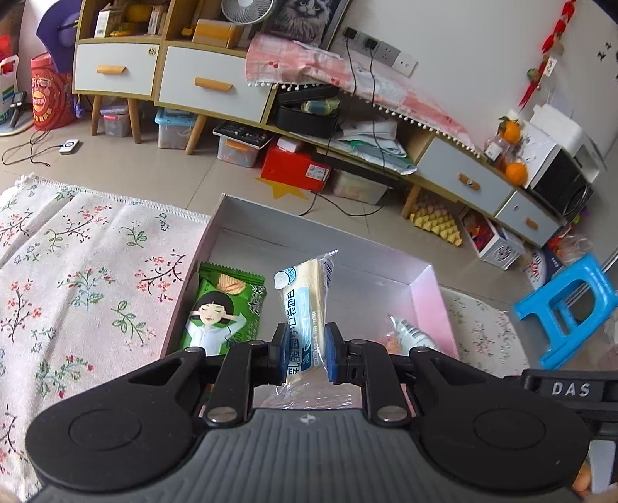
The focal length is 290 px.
max dimension of the red box at (296,170) (inches)	8.9
far object the floral rug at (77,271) vs the red box at (296,170)	red box
the pink box at (431,298) or the green chip bag in front	green chip bag
